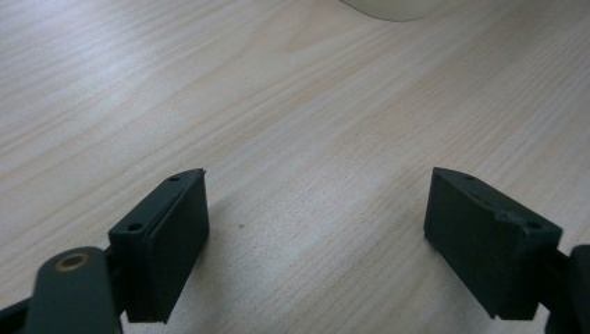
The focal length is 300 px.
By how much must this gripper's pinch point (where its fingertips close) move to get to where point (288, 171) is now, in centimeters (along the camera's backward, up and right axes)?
(-0.2, 0.6, -1.2)

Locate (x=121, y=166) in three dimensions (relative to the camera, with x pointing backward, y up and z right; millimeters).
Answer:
(-116, 0, -67)

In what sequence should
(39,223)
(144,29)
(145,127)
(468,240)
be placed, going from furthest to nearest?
(144,29), (145,127), (39,223), (468,240)

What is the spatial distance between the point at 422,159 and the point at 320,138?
0.041 metres

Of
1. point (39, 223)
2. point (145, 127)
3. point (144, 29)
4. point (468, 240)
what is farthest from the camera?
point (144, 29)

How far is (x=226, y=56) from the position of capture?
14.6 centimetres

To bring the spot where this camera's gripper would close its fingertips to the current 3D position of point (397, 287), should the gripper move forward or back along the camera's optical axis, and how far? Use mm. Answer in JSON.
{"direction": "back", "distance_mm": 17}

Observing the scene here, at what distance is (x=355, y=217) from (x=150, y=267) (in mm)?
69

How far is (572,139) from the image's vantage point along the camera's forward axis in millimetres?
126

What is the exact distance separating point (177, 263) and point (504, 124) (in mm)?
138

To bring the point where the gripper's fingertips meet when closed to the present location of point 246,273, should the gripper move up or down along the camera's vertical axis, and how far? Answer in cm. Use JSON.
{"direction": "down", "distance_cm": 2.7}

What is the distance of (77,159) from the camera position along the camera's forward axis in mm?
117

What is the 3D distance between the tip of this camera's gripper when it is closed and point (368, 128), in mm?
34

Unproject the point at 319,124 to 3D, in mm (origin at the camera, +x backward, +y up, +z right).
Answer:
(-127, 18, 10)

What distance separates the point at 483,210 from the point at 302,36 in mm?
122

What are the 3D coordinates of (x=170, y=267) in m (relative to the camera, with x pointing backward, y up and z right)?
(-0.069, -0.023, -0.028)

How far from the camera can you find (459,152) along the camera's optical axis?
0.122m

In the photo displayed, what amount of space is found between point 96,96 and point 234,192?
8.0cm

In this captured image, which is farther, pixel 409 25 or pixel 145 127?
pixel 409 25

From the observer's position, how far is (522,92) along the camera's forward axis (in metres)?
0.138

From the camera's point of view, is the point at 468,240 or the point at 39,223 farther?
the point at 39,223

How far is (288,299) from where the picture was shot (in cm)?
9.4

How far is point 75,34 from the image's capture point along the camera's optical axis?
152mm

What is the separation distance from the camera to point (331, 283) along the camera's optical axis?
0.317 feet

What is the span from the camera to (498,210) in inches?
2.57

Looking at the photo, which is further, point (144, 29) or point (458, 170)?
point (144, 29)

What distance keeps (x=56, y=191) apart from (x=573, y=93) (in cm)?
22.2
